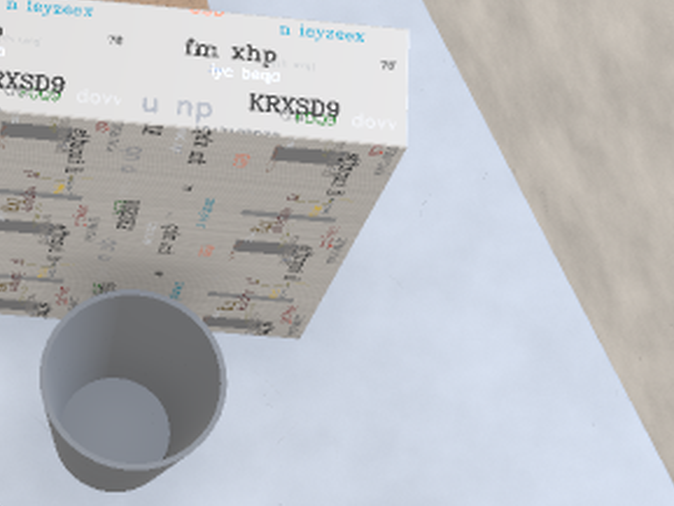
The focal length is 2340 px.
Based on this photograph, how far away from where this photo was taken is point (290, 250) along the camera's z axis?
113.3 cm

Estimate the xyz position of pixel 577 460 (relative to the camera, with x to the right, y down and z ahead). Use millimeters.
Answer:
(128, 111, 1269)

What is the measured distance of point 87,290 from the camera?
119.6 cm

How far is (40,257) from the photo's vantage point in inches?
45.34

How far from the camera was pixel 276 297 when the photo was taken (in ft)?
3.933

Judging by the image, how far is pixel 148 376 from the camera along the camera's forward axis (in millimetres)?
1223

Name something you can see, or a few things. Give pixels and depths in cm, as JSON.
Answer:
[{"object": "box", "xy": [166, 157], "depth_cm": 102.6}, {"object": "cup", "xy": [129, 388], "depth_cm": 123.3}]

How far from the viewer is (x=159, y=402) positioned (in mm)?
1233

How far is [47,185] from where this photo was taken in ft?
3.478

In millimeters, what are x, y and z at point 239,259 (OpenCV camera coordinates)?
(-48, 3, 1148)

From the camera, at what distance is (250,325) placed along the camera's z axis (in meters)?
1.243
